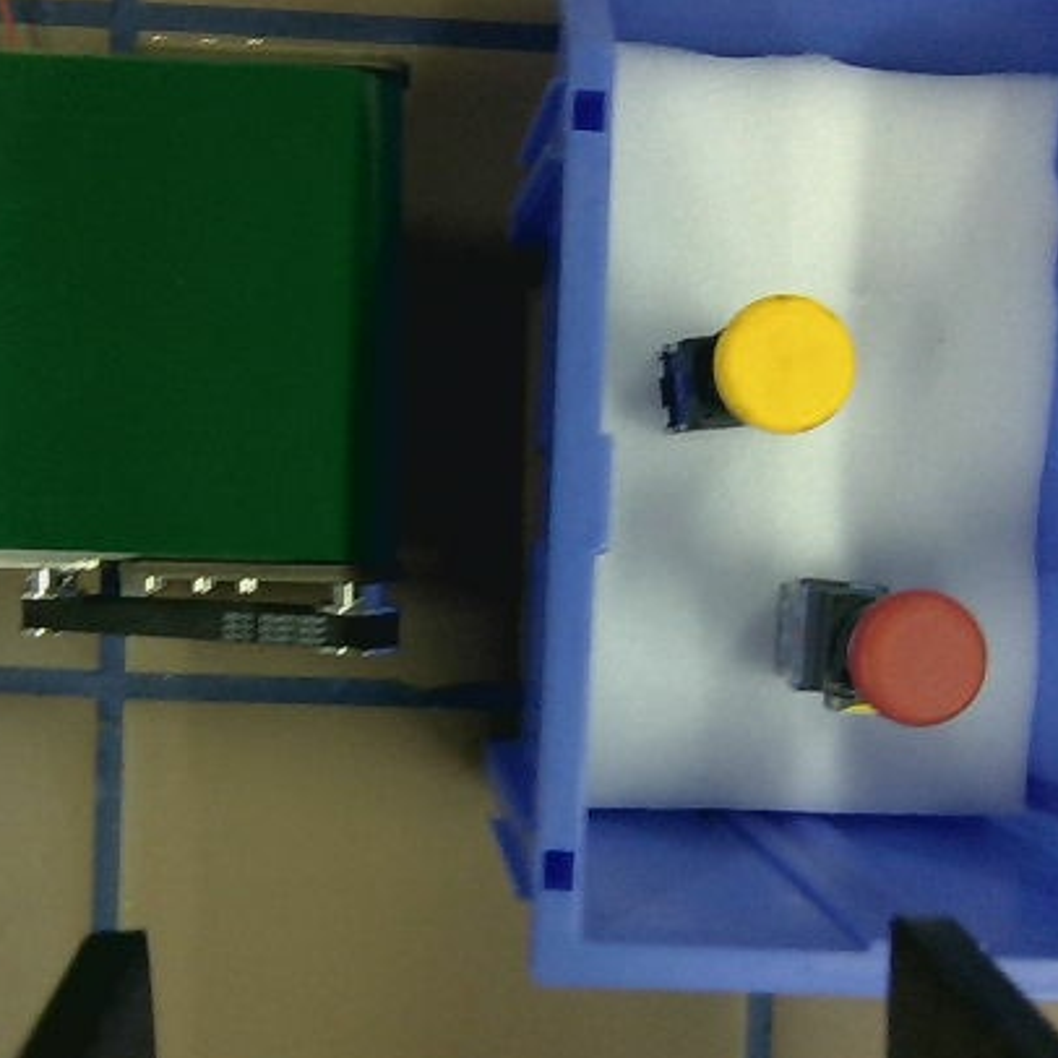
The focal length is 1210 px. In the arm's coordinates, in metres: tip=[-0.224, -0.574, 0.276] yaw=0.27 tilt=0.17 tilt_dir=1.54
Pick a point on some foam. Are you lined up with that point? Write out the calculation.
Foam: at (895, 199)
Spot straight below the gripper: (421, 711)
Offset right in the image ≈ 0.162 m
Offset up in the image ≈ 0.173 m
Image right, in the arm's axes = (cos(yaw), sin(yaw)) = (cos(0.27), sin(0.27)) = (0.964, 0.267)
Image up, in the arm's axes = (-sin(yaw), cos(yaw)) = (-0.267, 0.964)
Move = offset right * image right + offset up * image up = 0.162 * (0.964, 0.267) + 0.173 * (-0.267, 0.964) = (0.110, 0.210) m
New position = tip + move = (-0.224, -0.574) + (0.110, 0.210) = (-0.114, -0.364) m
Length of the move = sqrt(0.110^2 + 0.210^2) = 0.237 m
Lined up (within 0.02 m)? 0.237 >= 0.02, so no
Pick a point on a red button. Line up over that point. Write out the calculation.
Red button: at (918, 642)
Spot straight below the gripper: (421, 711)
Offset right in the image ≈ 0.132 m
Offset up in the image ≈ 0.028 m
Image right, in the arm's axes = (cos(yaw), sin(yaw)) = (cos(0.27), sin(0.27)) = (0.964, 0.267)
Image up, in the arm's axes = (-sin(yaw), cos(yaw)) = (-0.267, 0.964)
Move = offset right * image right + offset up * image up = 0.132 * (0.964, 0.267) + 0.028 * (-0.267, 0.964) = (0.120, 0.062) m
New position = tip + move = (-0.224, -0.574) + (0.120, 0.062) = (-0.104, -0.512) m
Length of the move = sqrt(0.120^2 + 0.062^2) = 0.135 m
Lined up already (within 0.02 m)? 0.135 >= 0.02, so no
